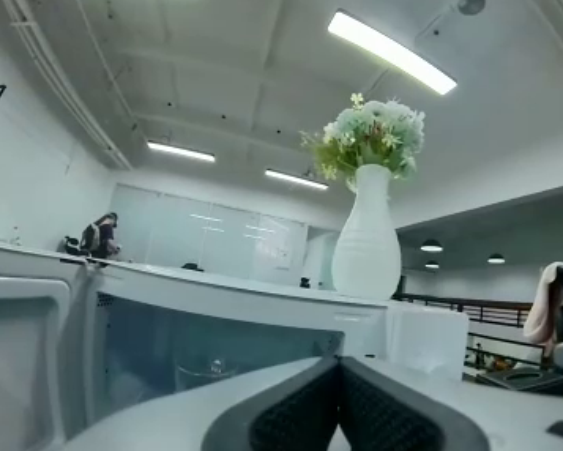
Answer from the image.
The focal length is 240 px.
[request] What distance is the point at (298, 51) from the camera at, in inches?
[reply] 107.0
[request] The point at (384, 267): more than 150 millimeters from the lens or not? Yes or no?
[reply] Yes
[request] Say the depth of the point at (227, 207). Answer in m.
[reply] 5.156
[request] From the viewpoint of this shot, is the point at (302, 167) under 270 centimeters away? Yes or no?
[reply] No
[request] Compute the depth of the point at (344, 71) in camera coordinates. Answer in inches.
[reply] 112.1
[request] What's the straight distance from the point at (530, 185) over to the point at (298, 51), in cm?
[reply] 318.1
